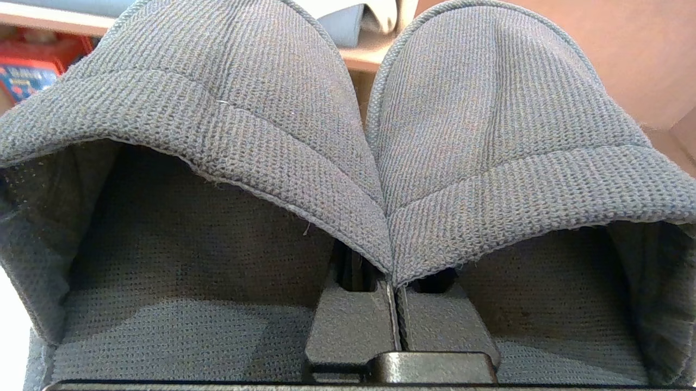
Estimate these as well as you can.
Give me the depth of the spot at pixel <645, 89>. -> 1212mm
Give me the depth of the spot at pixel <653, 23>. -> 1026mm
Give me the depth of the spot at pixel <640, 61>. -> 1124mm
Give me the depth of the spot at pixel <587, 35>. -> 1053mm
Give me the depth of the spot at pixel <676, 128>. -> 1320mm
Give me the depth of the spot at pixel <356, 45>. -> 555mm
